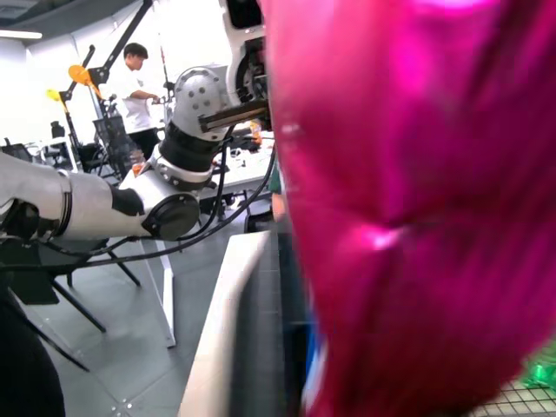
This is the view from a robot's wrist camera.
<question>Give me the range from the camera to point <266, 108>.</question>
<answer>Somewhere near 23.2 cm.</answer>
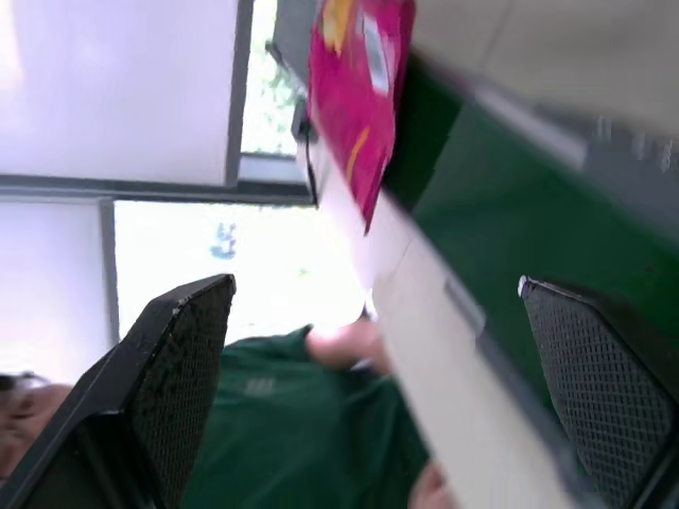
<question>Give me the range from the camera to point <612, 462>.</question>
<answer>Somewhere near 7.0 cm.</answer>
